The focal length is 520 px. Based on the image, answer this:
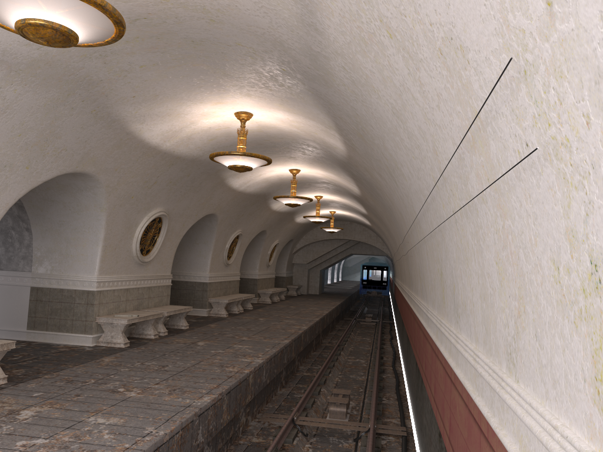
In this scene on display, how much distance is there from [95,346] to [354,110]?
6.57 meters

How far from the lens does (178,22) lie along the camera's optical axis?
5271mm

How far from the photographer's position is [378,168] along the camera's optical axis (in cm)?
717

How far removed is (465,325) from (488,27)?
210cm

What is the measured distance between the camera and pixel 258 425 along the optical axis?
854 centimetres

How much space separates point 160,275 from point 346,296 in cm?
1848

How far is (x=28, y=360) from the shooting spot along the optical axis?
7.75 m

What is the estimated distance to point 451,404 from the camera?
3.77 m

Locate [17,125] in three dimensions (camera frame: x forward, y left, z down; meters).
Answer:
(6.17, 3.36, -1.19)

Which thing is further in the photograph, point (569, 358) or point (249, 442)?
point (249, 442)

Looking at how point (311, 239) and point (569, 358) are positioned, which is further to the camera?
point (311, 239)

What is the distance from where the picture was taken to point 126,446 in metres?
4.46

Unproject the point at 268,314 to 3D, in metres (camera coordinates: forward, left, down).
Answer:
(16.56, 1.05, 2.81)

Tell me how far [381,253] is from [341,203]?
1095cm

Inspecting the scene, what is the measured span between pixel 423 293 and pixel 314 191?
1042 centimetres

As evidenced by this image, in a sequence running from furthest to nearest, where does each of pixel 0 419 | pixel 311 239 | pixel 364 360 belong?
pixel 311 239
pixel 364 360
pixel 0 419

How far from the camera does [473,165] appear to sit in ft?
7.33

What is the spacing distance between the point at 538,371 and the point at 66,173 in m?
7.35

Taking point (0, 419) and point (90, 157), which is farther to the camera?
point (90, 157)

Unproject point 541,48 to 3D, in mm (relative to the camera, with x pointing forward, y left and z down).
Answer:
(1202, -553, -409)

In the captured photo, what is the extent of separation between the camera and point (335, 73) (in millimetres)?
4714

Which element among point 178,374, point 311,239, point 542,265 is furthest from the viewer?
point 311,239

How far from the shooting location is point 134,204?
32.3 ft
